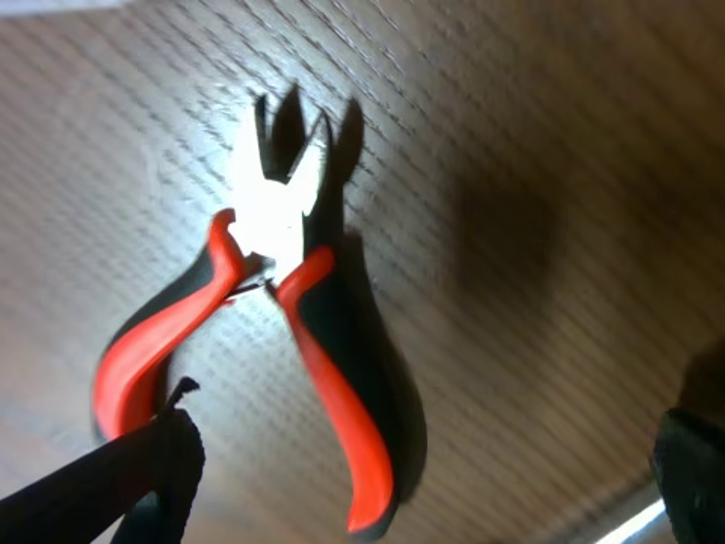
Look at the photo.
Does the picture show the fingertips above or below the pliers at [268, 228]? Below
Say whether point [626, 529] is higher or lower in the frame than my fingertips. Lower
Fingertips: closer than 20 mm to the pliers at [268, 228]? No
